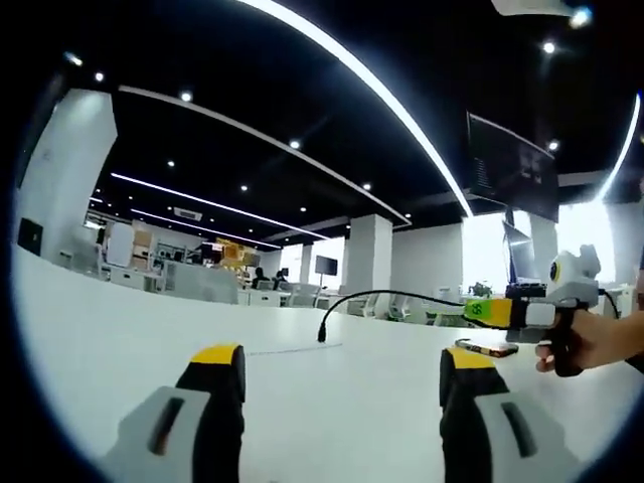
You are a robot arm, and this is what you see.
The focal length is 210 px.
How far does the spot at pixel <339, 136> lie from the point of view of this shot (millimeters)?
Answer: Its depth is about 2655 mm.
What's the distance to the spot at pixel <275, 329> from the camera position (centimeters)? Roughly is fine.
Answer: Roughly 50 cm.
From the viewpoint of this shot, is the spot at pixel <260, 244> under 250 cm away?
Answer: Nope.
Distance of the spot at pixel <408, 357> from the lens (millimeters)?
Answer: 351 mm from the camera.
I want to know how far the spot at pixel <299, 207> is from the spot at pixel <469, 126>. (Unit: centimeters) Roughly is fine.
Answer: Best guess: 460 cm.
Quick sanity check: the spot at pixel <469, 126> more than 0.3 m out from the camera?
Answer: Yep.
